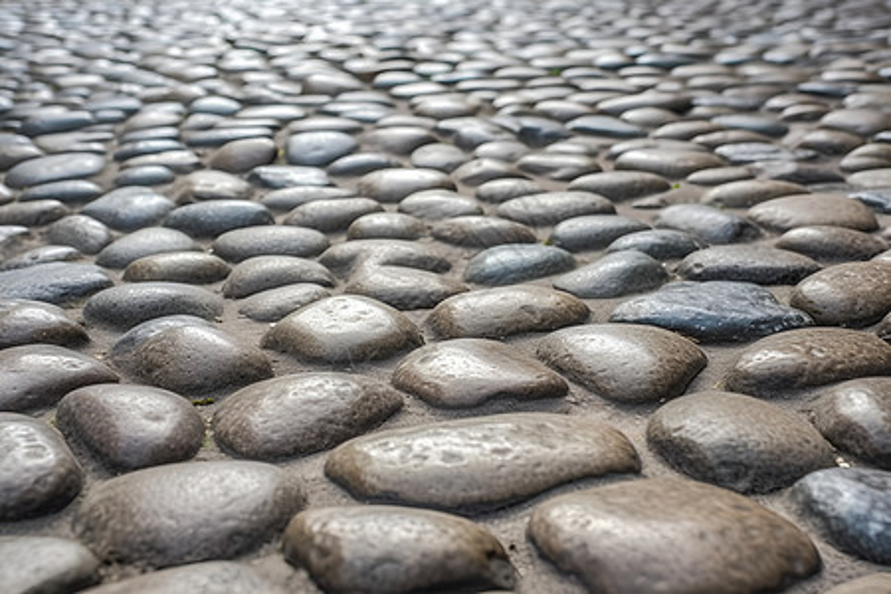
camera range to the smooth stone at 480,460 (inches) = 29.1
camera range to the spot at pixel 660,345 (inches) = 34.9
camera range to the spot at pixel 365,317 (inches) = 37.1
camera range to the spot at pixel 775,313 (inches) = 37.3
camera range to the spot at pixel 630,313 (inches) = 37.8
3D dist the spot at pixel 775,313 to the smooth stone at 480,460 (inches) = 12.3
